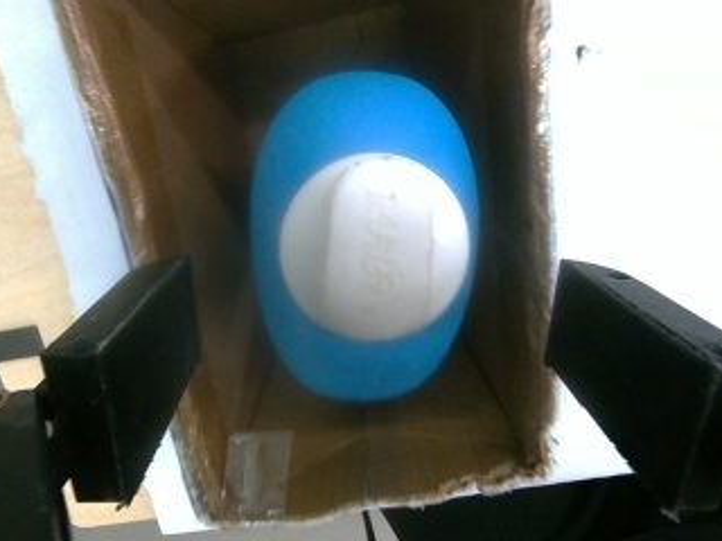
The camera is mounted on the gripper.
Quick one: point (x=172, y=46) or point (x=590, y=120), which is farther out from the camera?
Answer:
point (x=590, y=120)
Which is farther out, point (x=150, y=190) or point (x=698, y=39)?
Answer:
point (x=698, y=39)
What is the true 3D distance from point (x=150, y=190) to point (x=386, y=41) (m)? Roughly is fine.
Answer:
0.18 m
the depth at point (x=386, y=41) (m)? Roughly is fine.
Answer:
0.25 m
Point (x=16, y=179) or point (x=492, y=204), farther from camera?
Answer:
point (x=16, y=179)
